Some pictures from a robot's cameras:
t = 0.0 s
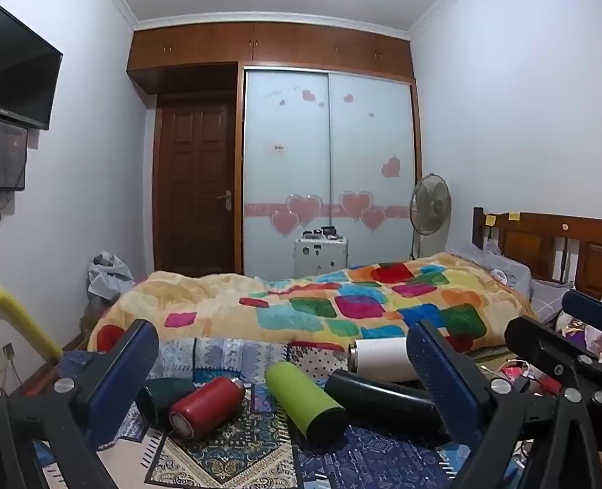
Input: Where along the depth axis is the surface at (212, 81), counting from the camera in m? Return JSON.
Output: {"estimate_m": 2.42}
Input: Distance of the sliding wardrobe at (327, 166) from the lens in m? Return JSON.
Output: {"estimate_m": 2.33}
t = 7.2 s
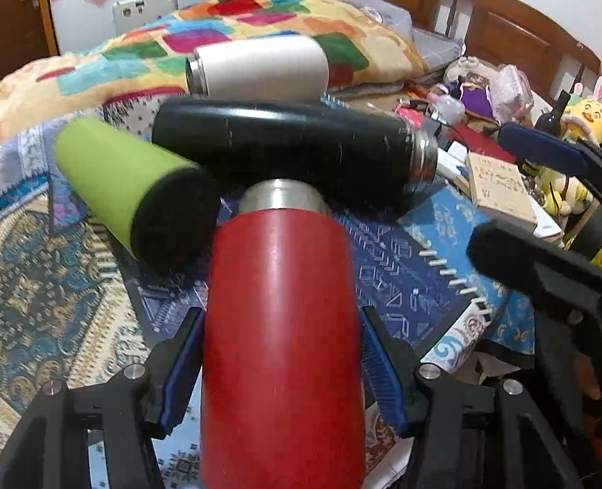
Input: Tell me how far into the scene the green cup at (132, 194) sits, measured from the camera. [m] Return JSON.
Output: {"estimate_m": 0.13}
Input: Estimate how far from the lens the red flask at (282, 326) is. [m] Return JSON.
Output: {"estimate_m": 0.09}
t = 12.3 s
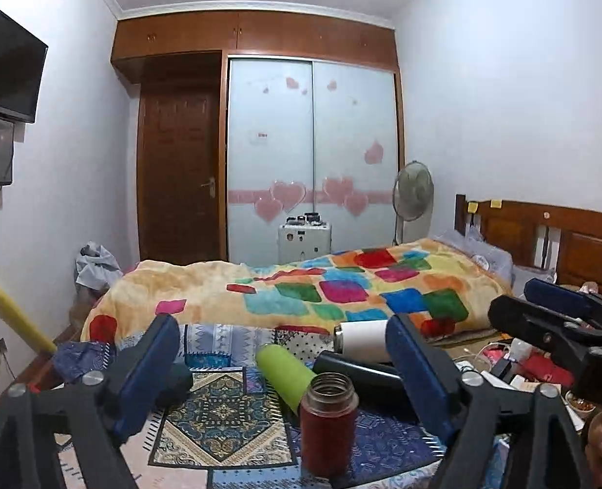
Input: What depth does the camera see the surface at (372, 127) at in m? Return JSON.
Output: {"estimate_m": 2.37}
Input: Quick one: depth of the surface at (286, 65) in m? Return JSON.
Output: {"estimate_m": 2.16}
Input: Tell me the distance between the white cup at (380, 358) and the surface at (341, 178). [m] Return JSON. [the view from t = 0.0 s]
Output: {"estimate_m": 2.02}
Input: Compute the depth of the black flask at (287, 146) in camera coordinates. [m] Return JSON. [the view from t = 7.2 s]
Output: {"estimate_m": 0.19}
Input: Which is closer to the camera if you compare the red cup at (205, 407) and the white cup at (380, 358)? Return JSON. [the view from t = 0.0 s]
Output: {"estimate": "red cup"}
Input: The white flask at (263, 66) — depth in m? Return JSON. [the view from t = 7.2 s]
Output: {"estimate_m": 0.24}
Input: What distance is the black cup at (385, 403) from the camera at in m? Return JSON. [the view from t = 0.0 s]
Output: {"estimate_m": 0.36}
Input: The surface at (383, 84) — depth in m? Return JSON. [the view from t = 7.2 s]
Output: {"estimate_m": 0.78}
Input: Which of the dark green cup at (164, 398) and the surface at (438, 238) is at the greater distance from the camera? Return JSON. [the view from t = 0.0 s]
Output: {"estimate": "surface at (438, 238)"}
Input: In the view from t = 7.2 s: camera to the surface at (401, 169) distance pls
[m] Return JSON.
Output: {"estimate_m": 0.19}
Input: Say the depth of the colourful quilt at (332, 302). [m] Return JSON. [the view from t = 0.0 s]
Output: {"estimate_m": 0.98}
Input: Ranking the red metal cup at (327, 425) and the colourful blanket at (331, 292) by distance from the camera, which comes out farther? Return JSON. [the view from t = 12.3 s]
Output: {"estimate": "colourful blanket"}
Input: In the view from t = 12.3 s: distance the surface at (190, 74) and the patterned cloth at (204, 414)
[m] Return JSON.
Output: {"estimate_m": 2.91}
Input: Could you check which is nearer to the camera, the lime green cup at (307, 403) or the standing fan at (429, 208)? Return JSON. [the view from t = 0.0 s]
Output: {"estimate": "lime green cup"}
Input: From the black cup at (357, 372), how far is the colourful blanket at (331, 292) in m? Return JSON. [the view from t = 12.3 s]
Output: {"estimate_m": 0.58}
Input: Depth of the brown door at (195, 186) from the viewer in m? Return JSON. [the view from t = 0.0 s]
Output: {"estimate_m": 2.77}
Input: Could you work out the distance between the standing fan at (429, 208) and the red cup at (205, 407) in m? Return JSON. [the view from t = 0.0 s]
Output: {"estimate_m": 1.92}
